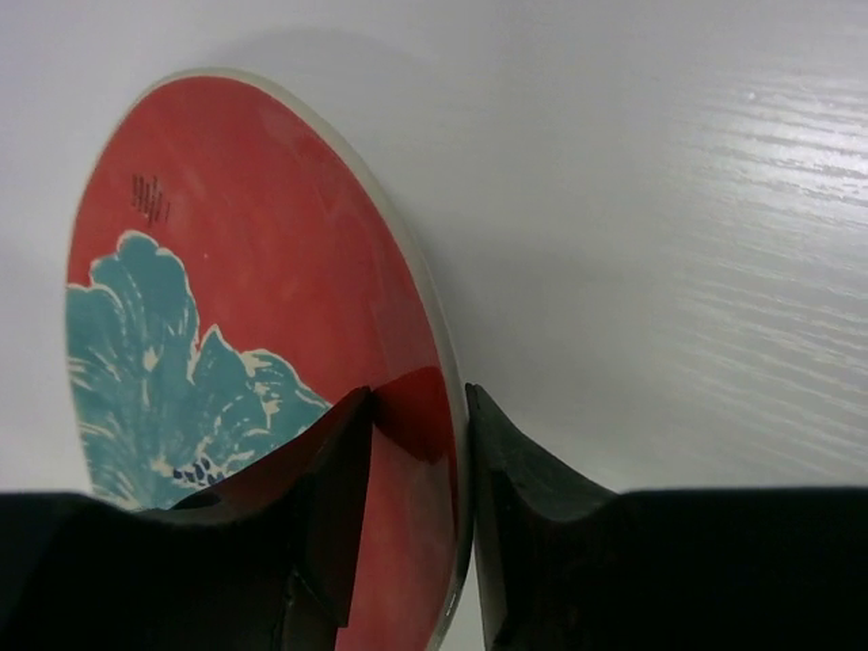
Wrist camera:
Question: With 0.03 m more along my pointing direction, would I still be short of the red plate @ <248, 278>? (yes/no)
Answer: yes

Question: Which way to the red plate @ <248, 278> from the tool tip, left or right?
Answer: left

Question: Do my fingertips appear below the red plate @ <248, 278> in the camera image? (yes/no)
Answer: yes

